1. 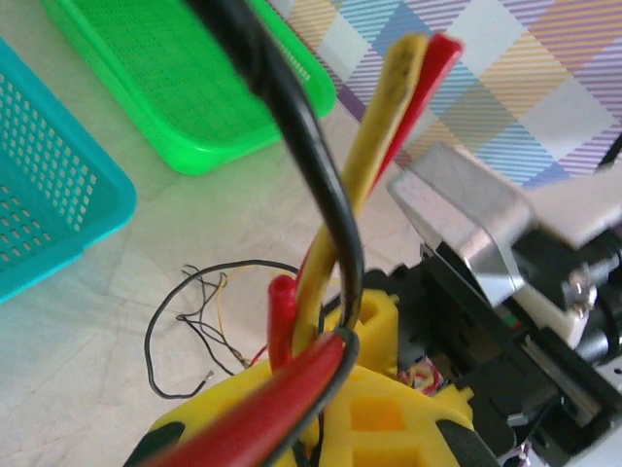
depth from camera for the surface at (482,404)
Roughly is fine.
5 in
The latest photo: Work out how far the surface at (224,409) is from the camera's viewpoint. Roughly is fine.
3 in
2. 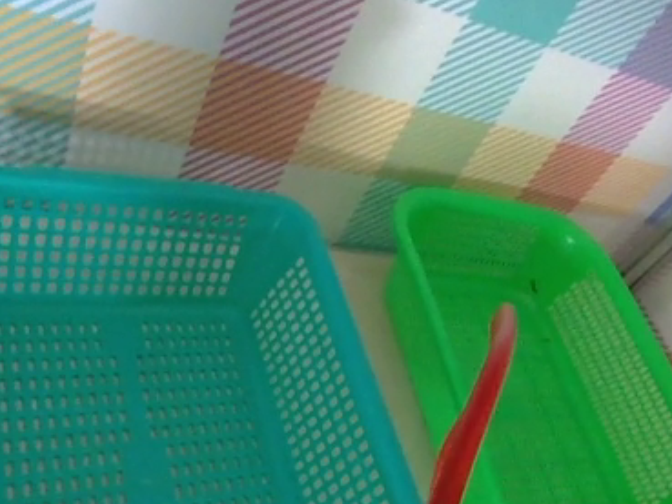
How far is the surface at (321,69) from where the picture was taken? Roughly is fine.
23 in
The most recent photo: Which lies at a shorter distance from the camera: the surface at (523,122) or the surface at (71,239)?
The surface at (71,239)
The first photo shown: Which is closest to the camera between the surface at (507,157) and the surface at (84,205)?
The surface at (84,205)
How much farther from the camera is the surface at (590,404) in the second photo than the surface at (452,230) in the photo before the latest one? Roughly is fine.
23 in
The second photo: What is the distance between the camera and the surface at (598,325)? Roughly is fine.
28 in
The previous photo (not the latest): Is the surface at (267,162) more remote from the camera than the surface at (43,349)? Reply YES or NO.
YES
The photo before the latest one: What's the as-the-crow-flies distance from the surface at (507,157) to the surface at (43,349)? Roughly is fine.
26 in
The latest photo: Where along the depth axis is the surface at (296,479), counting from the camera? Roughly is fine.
20 in
